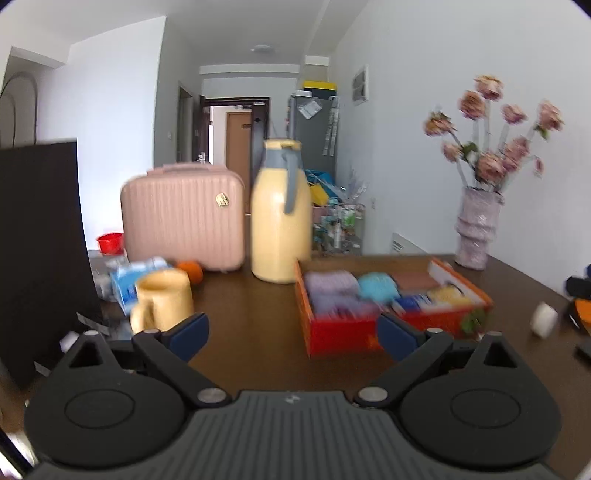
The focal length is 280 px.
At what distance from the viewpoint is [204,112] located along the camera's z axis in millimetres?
3988

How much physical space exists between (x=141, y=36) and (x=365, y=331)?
332.1 cm

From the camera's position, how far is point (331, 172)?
317.3 cm

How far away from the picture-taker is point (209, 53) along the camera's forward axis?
3.21 m

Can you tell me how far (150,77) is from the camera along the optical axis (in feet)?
7.02

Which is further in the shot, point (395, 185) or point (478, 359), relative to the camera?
point (395, 185)

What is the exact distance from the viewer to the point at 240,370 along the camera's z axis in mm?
343

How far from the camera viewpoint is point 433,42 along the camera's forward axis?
102.2 centimetres

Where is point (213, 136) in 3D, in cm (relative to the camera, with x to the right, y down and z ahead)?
(-146.4, -199.3, 458.6)

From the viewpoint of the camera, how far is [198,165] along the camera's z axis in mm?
643

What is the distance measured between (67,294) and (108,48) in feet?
10.55

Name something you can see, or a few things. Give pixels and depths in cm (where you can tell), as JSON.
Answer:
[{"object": "yellow thermos jug", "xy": [280, 221], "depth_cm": 57.6}, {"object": "lilac folded cloth", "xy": [330, 282], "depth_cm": 52.6}, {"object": "table", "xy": [258, 354], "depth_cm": 38.0}, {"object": "small white roll", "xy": [543, 319]}, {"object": "pink suitcase", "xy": [183, 218], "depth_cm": 58.5}, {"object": "light-blue plush toy", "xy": [378, 287], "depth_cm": 52.6}]

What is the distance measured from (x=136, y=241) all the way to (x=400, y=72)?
5.783 feet

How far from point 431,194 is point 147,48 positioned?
296.4cm

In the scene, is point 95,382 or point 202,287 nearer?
point 95,382

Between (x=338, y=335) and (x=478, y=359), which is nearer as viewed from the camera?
(x=478, y=359)

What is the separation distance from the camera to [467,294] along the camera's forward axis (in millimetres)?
450

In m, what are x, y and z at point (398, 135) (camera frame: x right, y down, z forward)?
(0.679, -0.723, 1.613)
